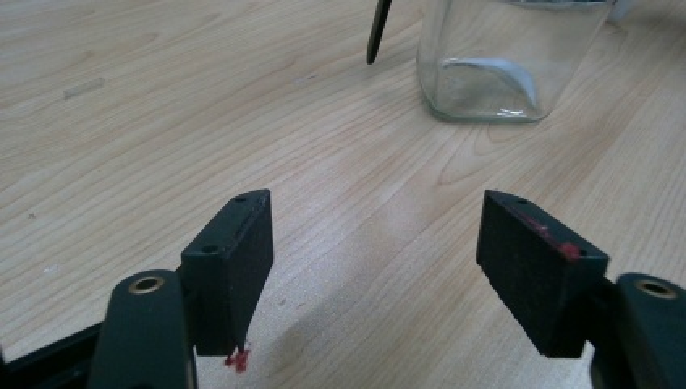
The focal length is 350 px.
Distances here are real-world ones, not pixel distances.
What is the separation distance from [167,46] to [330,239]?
0.187m

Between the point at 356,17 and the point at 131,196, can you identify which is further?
the point at 356,17

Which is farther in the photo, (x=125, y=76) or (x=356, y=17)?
(x=356, y=17)

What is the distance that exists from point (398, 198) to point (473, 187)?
36 mm

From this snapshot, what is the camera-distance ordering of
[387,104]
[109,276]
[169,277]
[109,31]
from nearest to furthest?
[169,277] → [109,276] → [387,104] → [109,31]

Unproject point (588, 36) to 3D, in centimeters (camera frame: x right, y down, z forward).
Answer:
(11.1, -7.1, 15.6)

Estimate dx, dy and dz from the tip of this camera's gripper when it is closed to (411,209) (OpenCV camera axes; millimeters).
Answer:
(19, 0, 39)

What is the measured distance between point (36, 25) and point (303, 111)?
211 millimetres

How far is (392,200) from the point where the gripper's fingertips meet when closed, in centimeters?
4.3

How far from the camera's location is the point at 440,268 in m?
0.133

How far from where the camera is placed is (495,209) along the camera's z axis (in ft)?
0.296

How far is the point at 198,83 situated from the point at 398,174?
5.18 inches

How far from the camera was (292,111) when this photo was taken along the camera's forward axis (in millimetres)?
193

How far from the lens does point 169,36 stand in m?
0.242

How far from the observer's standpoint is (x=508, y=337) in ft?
0.383

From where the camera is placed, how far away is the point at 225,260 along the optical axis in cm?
6.6

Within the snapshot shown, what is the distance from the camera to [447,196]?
0.156m

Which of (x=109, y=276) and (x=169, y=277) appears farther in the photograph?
(x=109, y=276)

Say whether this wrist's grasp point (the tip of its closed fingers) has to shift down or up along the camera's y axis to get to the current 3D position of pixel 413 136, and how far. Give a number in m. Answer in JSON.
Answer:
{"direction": "up", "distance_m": 0.036}

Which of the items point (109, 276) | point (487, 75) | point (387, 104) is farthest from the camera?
point (387, 104)

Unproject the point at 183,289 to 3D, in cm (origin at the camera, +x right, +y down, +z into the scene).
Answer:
(-3.0, 1.8, 6.7)

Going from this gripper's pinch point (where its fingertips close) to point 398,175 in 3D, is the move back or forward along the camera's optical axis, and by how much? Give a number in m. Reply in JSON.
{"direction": "forward", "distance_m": 0.051}

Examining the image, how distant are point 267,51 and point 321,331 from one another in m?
0.189

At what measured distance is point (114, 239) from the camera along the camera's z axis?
0.444ft

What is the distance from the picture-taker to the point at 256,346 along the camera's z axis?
0.112 meters

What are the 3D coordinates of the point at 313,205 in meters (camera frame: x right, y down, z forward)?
(-0.012, 0.005, 0.150)

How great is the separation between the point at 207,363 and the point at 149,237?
64 mm
